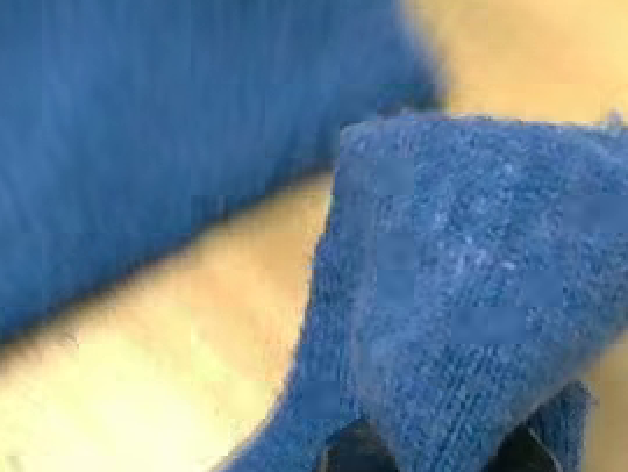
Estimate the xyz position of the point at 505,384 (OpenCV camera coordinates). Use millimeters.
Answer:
(16, 12, 73)

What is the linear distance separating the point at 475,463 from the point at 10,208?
0.335 ft

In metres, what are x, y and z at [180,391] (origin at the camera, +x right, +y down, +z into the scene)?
(-0.021, 0.024, 0.141)

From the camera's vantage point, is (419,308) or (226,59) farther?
(226,59)

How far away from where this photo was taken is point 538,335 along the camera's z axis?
0.244 feet

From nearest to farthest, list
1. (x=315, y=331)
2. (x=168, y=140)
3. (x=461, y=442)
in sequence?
(x=461, y=442)
(x=315, y=331)
(x=168, y=140)

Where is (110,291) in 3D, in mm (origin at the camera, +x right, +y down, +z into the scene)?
(-33, 9, 149)

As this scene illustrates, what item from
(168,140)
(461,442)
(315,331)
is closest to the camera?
(461,442)

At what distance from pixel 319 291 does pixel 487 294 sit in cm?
3.7

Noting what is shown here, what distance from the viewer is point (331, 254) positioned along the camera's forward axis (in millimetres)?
101

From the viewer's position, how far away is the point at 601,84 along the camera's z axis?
153mm

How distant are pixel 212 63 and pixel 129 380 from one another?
0.056m

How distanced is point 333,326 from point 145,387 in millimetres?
49

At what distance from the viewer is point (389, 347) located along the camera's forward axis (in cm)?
7.7

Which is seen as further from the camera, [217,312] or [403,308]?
[217,312]

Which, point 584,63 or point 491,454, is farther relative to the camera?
point 584,63

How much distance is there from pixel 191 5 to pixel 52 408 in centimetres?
7.3

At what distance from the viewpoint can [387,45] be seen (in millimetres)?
160

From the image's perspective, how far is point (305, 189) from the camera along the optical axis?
154mm

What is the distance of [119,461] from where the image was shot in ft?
0.450

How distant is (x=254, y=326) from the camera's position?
0.143m

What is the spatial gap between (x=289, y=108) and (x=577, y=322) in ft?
0.293

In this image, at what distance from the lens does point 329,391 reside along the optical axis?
109 millimetres
